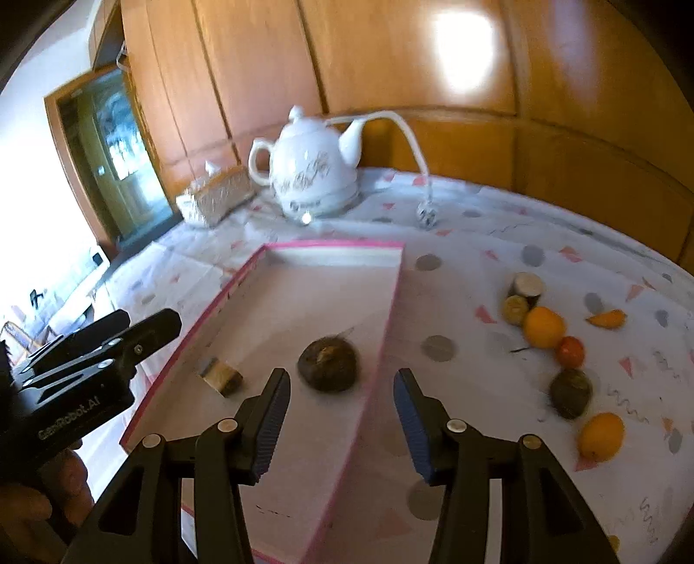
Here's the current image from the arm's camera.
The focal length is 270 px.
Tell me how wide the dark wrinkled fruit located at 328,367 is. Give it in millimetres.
46 mm
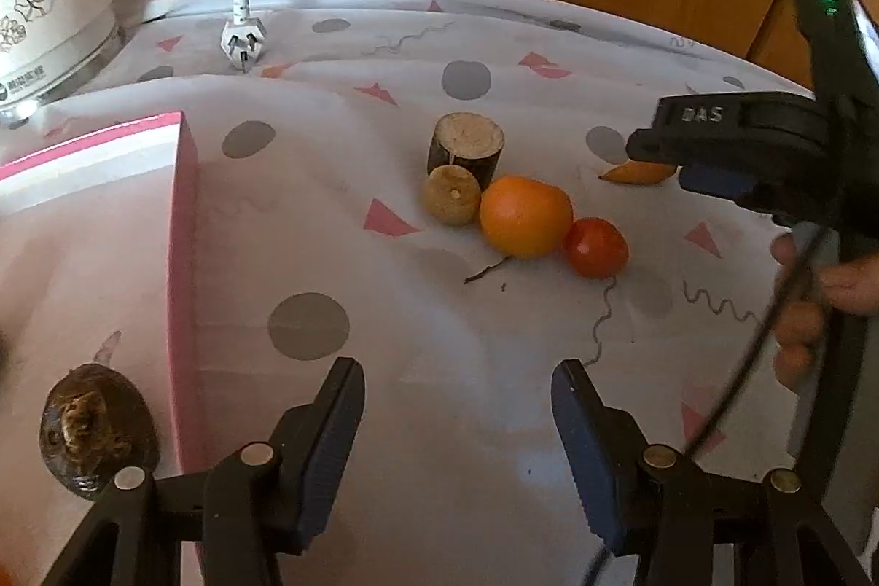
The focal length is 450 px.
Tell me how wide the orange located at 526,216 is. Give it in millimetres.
39 mm
